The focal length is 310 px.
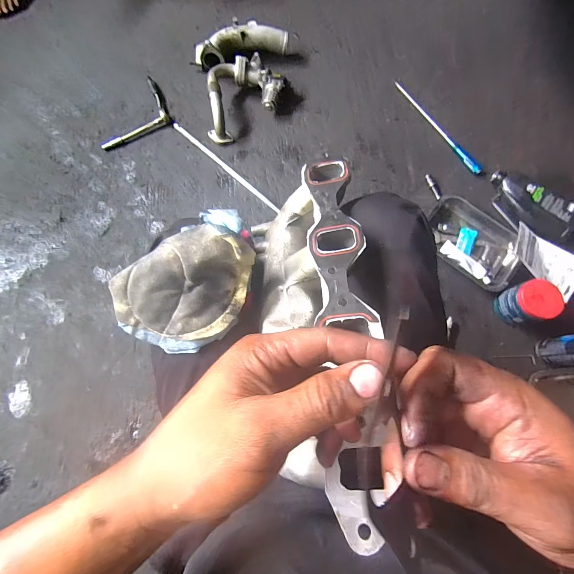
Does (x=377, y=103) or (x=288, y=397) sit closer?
(x=288, y=397)

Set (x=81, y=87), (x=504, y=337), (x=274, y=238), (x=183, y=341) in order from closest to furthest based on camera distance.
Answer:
(x=183, y=341)
(x=274, y=238)
(x=504, y=337)
(x=81, y=87)

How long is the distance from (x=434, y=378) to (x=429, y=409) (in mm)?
16

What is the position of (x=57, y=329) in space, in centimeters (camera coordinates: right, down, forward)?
(-60.7, 11.3, 81.7)

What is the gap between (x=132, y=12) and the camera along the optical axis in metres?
1.107

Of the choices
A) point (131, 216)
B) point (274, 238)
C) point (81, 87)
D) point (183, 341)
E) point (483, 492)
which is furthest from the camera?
point (81, 87)

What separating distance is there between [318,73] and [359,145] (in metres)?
0.302

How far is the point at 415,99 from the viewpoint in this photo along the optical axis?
97.3 centimetres

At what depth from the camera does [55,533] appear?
0.164 metres

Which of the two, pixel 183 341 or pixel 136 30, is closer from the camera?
pixel 183 341

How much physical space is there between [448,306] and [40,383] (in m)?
1.057

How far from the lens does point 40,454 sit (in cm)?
73.3

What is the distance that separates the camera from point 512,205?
82.5 centimetres

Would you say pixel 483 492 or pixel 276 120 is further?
pixel 276 120

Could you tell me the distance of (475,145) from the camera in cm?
92.8

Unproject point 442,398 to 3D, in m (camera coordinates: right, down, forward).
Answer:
(0.082, 0.059, 0.162)

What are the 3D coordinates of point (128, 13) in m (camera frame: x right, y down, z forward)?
(-0.570, -0.980, 1.106)

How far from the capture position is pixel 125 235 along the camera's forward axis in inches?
34.73

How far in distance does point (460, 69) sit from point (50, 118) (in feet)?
4.325

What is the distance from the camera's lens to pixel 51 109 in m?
1.006

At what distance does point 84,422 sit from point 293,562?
74.4 cm

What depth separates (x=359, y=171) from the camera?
2.958ft

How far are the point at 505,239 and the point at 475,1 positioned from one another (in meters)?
0.856
